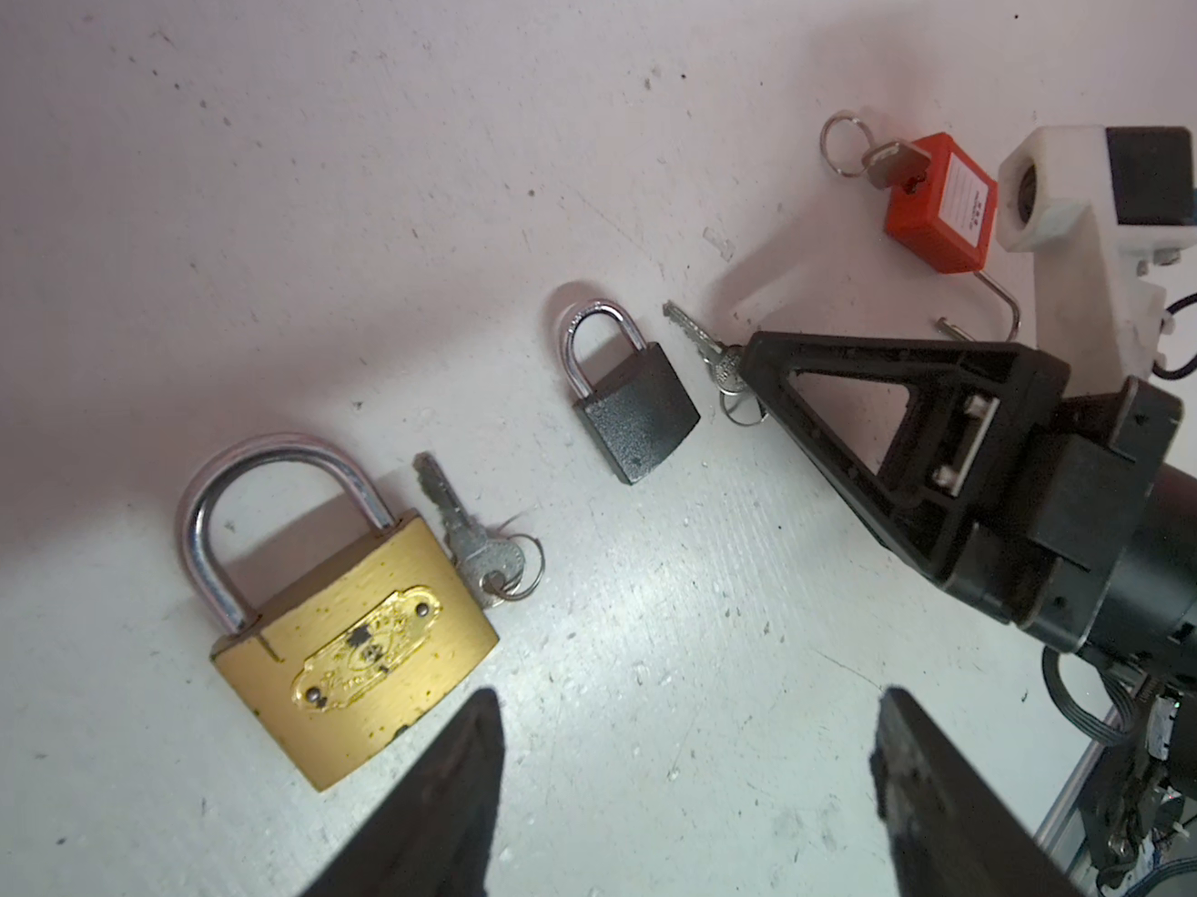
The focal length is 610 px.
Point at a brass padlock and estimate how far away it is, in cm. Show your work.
Pixel: (359, 647)
Edge pixels: (210, 461), (420, 716)
Apparent span = √((420 − 210)² + (716 − 461)²) = 330 px
Actual span ≈ 7.2 cm
Distance = focal length × actual span / apparent span = 610 × 7.2 / 330 = 13.3 cm
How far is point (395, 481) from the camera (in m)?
0.16
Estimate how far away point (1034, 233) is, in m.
0.20
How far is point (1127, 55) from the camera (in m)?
0.38
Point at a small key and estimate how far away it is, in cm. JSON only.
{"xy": [486, 556], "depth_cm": 16.9}
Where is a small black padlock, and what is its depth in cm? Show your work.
Pixel: (638, 411)
Edge pixels: (575, 309), (666, 457)
Apparent span = √((666 − 575)² + (457 − 309)²) = 174 px
Actual span ≈ 5.0 cm
Distance = focal length × actual span / apparent span = 610 × 5.0 / 174 = 17.5 cm
